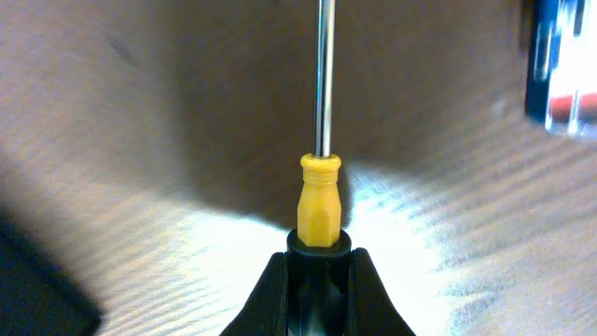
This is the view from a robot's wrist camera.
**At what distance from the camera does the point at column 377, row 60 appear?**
Its depth is about 9.1 centimeters.

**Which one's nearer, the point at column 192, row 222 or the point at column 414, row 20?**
The point at column 414, row 20 is in front.

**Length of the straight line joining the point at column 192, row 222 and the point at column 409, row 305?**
About 9.1 centimeters apart.

